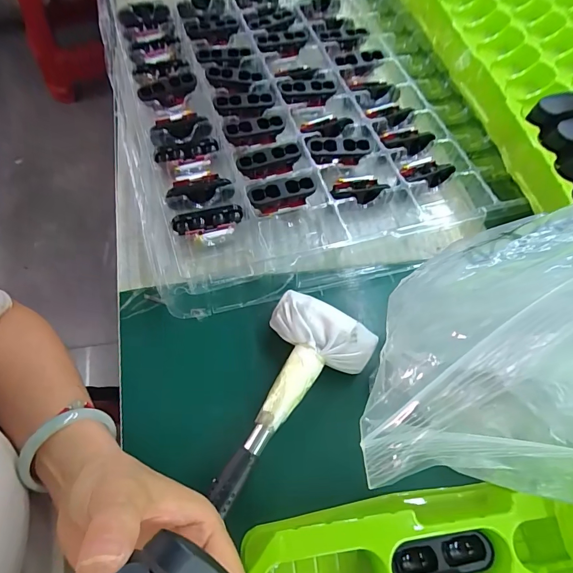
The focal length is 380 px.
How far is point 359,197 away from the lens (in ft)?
1.18

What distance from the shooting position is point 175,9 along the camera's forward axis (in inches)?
18.73

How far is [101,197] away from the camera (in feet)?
5.05

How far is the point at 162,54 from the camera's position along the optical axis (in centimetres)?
45.7

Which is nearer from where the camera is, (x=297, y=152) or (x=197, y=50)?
(x=297, y=152)

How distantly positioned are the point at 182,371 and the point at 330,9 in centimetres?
48.7

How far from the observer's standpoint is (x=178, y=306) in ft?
1.02

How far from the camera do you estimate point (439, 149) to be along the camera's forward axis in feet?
1.29

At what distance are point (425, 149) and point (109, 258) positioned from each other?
115.8 cm

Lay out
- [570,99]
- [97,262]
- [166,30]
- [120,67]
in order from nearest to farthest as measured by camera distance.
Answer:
1. [570,99]
2. [120,67]
3. [166,30]
4. [97,262]

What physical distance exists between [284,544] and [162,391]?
0.500 ft

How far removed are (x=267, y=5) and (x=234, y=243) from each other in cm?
34.8

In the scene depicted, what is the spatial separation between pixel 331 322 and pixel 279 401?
0.220ft

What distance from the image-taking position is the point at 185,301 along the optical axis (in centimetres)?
31.5

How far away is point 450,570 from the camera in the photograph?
0.22 meters

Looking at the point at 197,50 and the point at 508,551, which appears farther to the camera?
the point at 197,50

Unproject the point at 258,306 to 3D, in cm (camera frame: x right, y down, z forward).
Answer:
(-2.4, 1.9, 31.8)

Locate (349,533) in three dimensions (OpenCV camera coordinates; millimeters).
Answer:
(37, 146, 214)

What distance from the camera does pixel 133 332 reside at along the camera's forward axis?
0.31 metres

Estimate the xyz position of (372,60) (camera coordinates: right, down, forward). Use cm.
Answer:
(9.4, -24.6, 45.7)

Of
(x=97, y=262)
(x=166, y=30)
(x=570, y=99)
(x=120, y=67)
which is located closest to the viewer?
(x=570, y=99)

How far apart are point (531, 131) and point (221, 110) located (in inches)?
11.29

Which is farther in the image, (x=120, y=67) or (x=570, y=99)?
(x=120, y=67)
